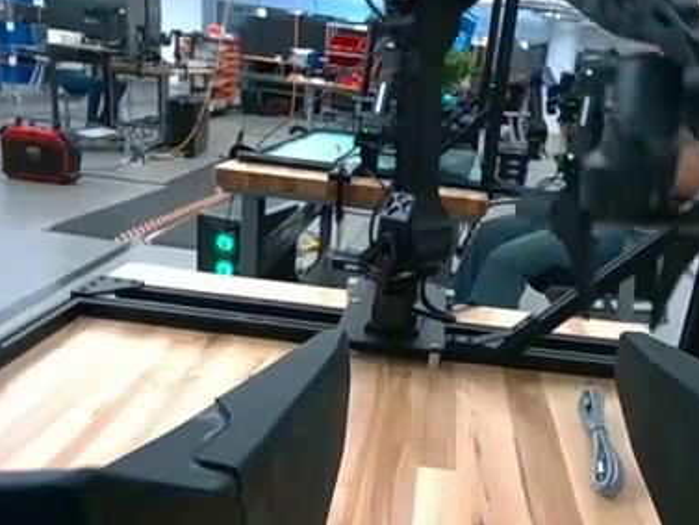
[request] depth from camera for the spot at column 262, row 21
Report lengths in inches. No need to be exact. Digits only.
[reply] 205
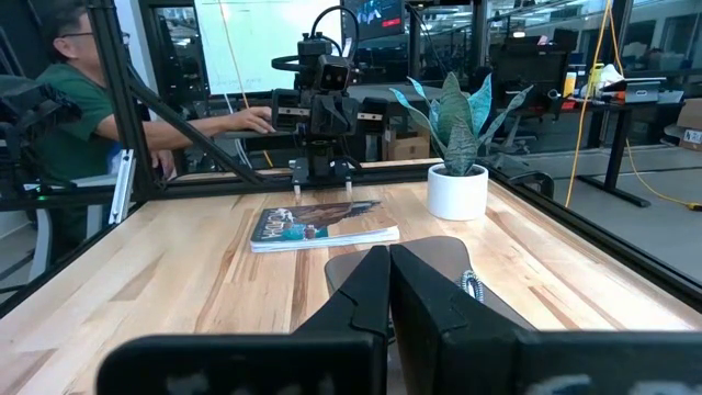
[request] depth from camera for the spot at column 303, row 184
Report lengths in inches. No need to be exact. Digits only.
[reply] 29
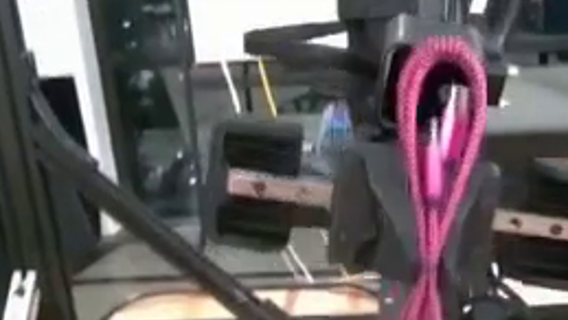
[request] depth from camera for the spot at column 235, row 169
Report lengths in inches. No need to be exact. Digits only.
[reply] 13
